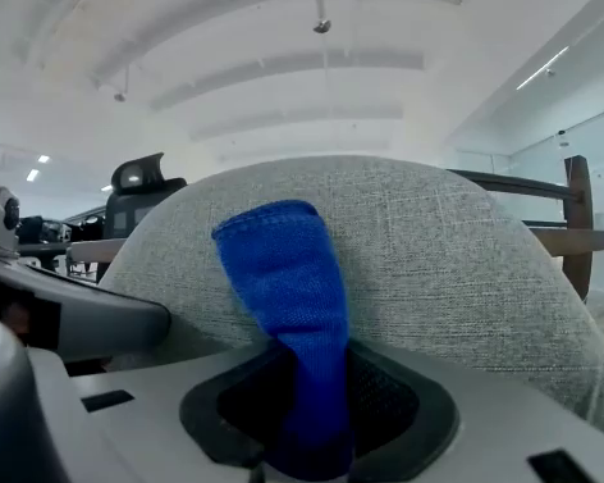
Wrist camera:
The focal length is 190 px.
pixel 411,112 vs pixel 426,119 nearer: Pixel 426,119.
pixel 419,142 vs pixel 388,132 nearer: Pixel 419,142.
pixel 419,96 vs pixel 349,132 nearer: Pixel 419,96.
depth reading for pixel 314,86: 3.1 meters.
